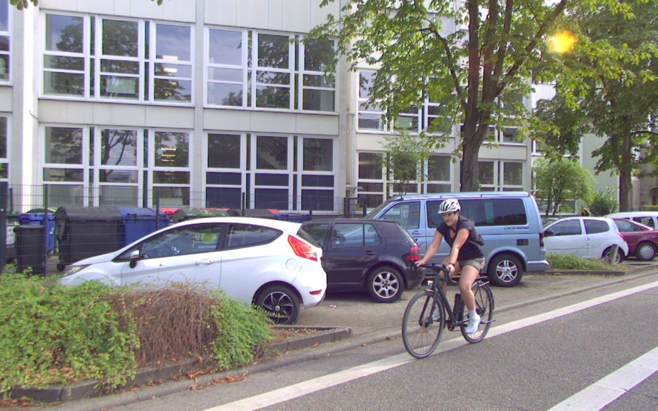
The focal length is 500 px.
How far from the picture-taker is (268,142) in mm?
22987

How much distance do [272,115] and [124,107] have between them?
524 cm

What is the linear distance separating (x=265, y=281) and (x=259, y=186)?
12.2m

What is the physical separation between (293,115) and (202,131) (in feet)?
11.3

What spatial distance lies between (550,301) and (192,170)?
12.6 m

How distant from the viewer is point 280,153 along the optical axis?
2199cm

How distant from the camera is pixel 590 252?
1569 cm

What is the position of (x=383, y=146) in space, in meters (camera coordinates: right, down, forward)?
(2.52, -2.68, 24.13)

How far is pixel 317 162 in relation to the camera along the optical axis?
73.1ft

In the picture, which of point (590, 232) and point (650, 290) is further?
point (590, 232)

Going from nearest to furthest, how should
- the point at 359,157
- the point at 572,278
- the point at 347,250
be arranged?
1. the point at 347,250
2. the point at 572,278
3. the point at 359,157

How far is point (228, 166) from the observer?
73.5 ft

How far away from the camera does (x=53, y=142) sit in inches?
717

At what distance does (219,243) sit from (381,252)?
10.6 ft

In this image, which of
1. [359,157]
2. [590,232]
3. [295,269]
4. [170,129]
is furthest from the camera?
[359,157]

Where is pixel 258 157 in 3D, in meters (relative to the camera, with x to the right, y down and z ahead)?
(-3.27, -2.11, 22.92)

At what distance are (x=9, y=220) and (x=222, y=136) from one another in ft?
39.0

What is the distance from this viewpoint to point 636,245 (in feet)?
57.9

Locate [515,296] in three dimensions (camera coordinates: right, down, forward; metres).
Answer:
(3.24, 1.54, 9.18)

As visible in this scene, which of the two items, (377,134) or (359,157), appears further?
(359,157)

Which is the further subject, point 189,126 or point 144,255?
point 189,126

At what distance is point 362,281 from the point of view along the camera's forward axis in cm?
881

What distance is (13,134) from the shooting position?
14261 millimetres
